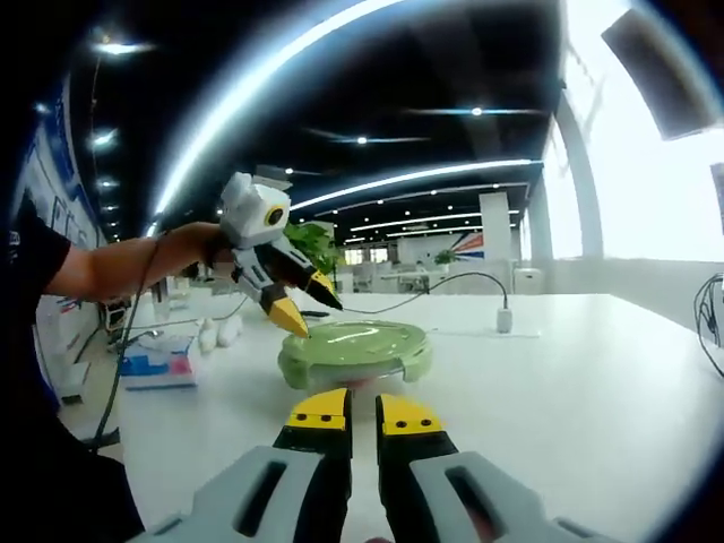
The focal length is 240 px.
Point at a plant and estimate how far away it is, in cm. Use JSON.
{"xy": [310, 238], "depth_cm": 68.7}
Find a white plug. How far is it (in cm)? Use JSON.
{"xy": [503, 325], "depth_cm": 44.4}
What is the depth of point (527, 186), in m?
4.186
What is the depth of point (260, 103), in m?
2.084
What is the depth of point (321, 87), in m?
2.057
